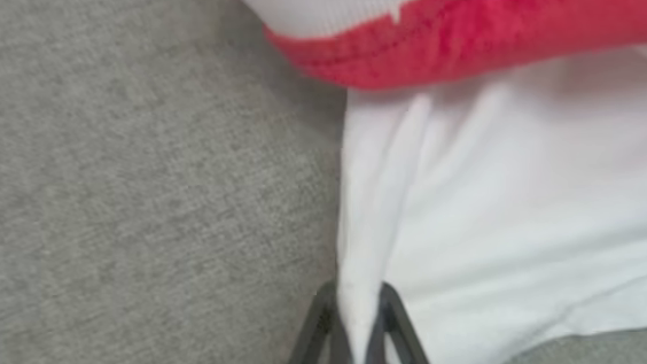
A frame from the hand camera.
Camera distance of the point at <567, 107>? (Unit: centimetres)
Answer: Approx. 12.4 cm
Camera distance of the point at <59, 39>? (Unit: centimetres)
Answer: Approx. 12.0 cm
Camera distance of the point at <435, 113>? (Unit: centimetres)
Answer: Approx. 11.9 cm
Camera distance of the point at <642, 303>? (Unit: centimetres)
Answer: Approx. 12.7 cm
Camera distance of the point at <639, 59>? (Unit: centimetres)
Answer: Approx. 12.5 cm
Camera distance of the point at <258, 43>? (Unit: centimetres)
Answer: Approx. 12.6 cm
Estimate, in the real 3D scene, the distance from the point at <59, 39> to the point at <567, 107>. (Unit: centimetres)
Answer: Approx. 10.8 cm
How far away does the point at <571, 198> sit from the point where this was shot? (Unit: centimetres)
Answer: Approx. 11.9 cm
